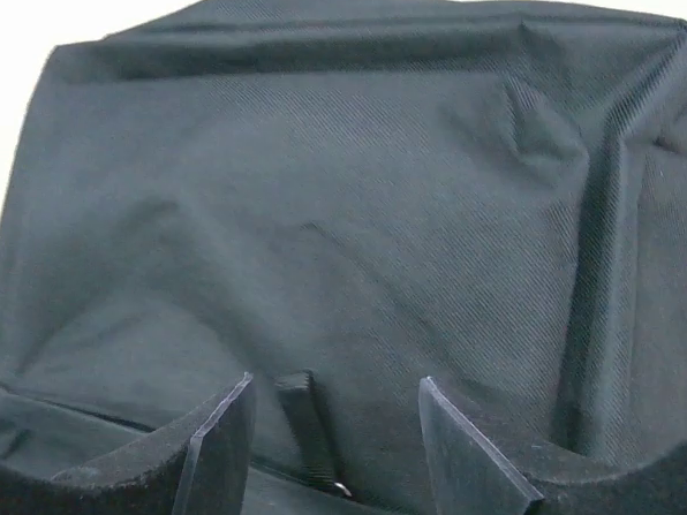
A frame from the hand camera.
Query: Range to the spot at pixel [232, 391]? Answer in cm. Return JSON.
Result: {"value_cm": 12.3}
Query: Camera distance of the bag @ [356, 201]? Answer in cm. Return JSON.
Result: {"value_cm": 17.7}
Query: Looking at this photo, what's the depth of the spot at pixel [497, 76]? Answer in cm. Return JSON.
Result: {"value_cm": 17.5}
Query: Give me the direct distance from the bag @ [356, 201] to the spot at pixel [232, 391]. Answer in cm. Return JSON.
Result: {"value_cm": 8.2}
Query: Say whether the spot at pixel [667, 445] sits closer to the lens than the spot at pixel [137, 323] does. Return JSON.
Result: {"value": true}
